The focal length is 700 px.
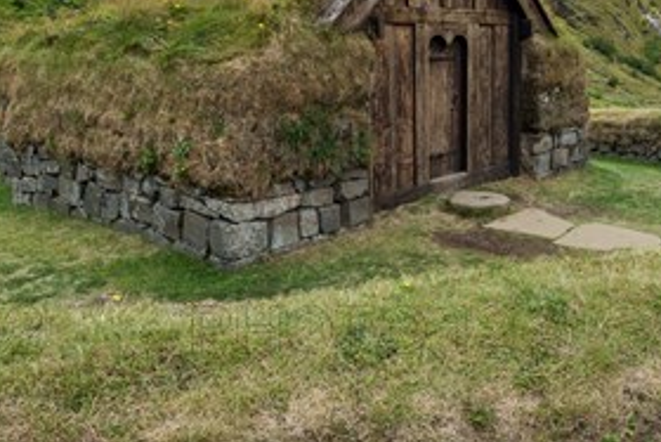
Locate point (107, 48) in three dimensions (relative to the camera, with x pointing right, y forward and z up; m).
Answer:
(-3.21, 10.74, 2.54)

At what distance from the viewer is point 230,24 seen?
932cm

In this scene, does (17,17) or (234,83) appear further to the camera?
(17,17)

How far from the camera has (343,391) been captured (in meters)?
3.37

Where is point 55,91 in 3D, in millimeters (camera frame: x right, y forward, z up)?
(-4175, 11441, 2023)

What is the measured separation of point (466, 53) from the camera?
39.0 ft

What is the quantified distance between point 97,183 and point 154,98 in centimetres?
198

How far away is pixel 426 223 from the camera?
10.3 metres

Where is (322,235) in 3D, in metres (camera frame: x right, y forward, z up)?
(-0.07, 9.55, -0.18)

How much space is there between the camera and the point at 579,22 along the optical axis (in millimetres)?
55821

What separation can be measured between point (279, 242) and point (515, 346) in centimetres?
551

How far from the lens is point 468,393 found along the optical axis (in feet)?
11.0

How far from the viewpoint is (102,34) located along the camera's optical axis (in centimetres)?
1117

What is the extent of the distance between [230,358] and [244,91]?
5.29 meters

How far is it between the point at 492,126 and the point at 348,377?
389 inches

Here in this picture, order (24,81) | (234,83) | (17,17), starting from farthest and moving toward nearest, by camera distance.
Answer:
1. (17,17)
2. (24,81)
3. (234,83)

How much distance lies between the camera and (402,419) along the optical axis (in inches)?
126

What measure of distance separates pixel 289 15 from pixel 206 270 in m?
3.42

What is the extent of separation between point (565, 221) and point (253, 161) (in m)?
4.83

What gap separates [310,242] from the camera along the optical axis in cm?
942

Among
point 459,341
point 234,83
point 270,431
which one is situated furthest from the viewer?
point 234,83

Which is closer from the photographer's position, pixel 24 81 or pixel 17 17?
pixel 24 81

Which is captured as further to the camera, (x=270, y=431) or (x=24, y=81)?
(x=24, y=81)
